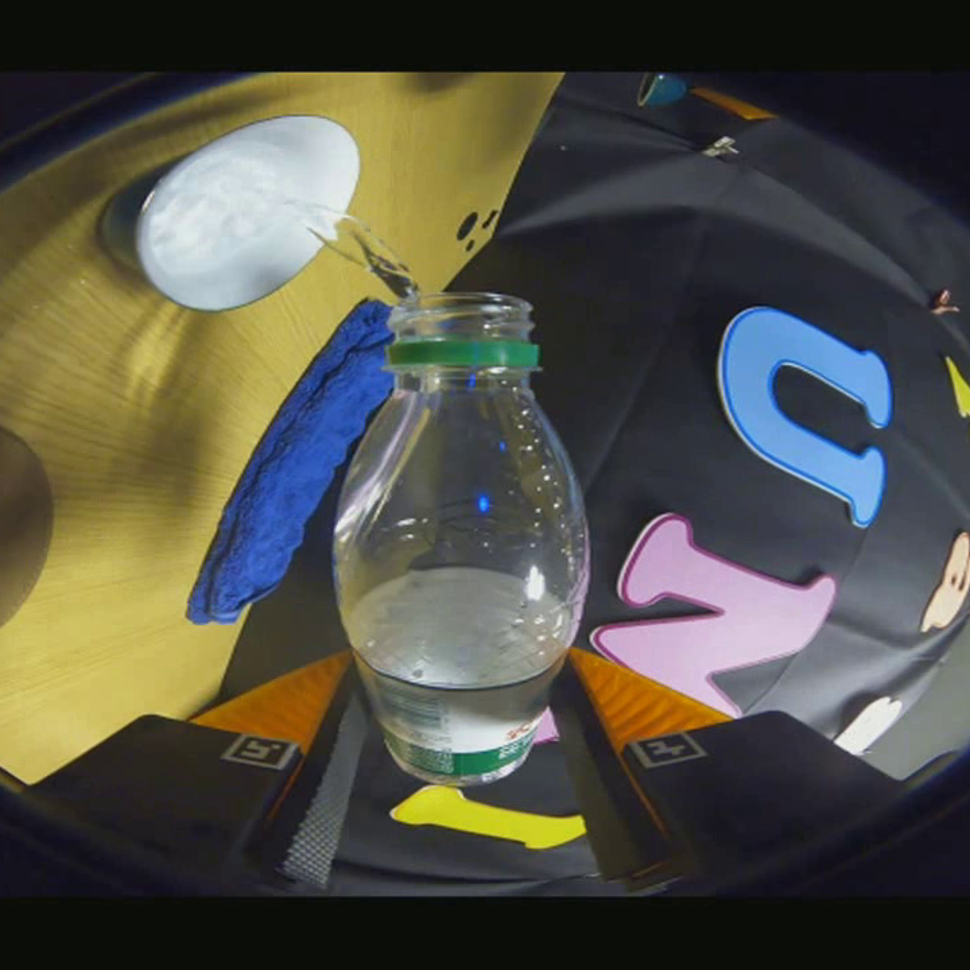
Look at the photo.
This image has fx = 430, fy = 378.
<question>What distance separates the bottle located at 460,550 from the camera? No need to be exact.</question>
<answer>around 3 in</answer>
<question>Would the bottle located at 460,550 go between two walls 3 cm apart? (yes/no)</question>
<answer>no</answer>
